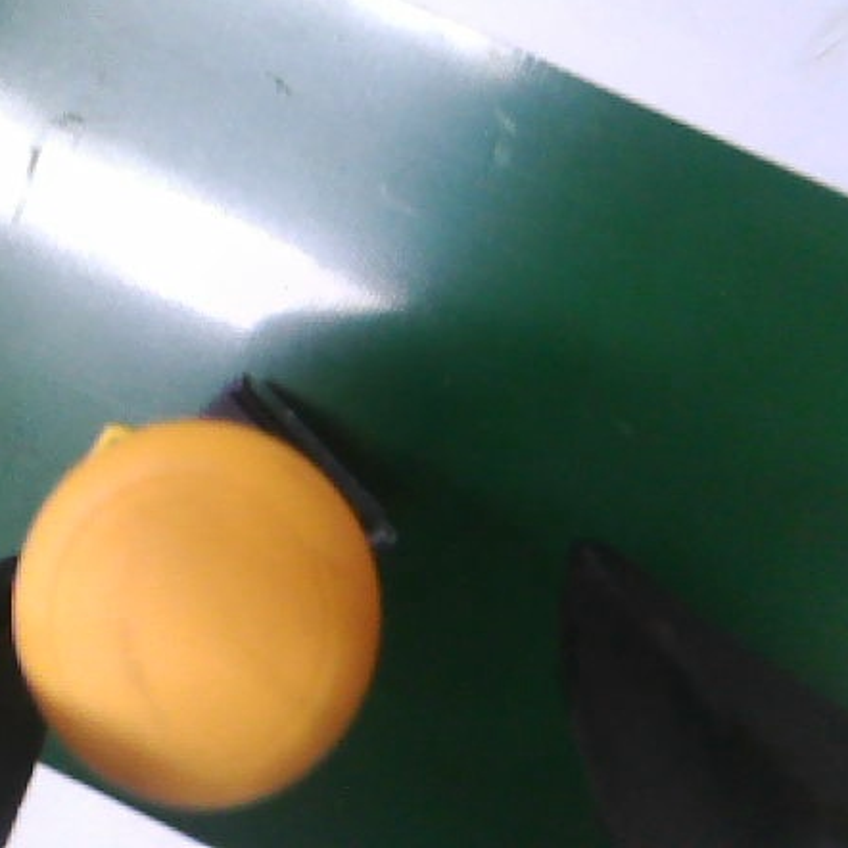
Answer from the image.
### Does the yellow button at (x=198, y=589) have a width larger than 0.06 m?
No

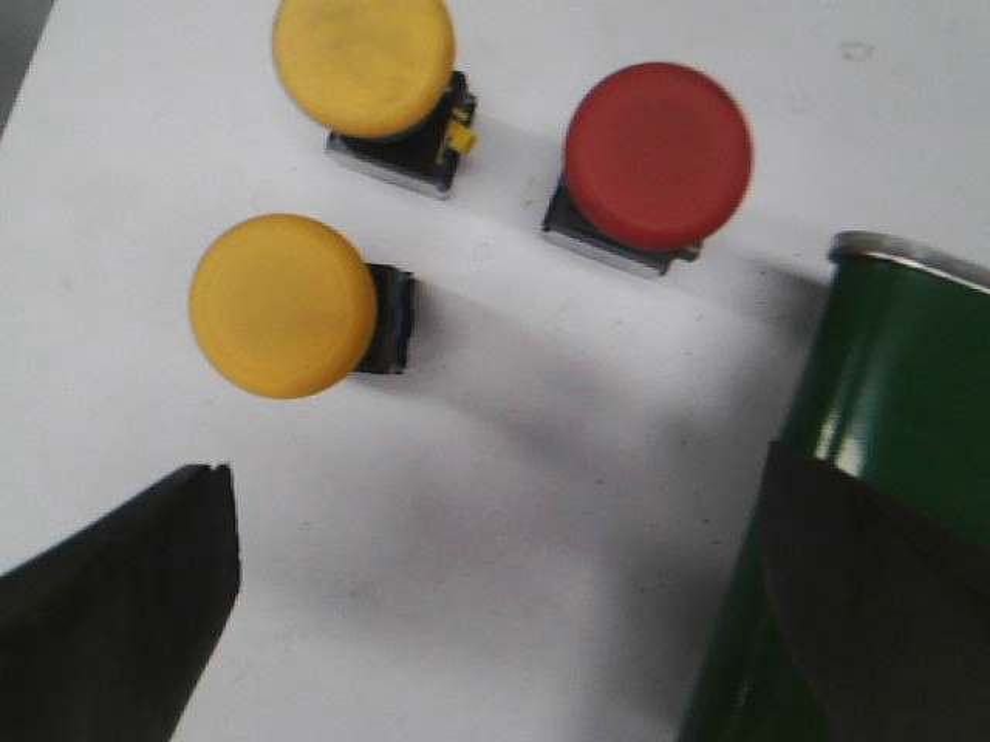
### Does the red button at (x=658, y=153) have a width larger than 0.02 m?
Yes

